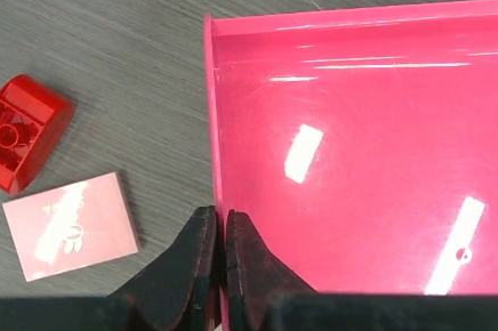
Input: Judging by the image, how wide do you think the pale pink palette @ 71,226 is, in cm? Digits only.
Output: 5.0
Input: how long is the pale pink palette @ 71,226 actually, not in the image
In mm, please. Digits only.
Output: 73
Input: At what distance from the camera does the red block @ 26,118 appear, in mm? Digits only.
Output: 266
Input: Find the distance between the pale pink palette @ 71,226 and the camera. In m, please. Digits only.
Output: 0.302
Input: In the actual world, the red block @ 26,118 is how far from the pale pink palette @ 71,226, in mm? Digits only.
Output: 73
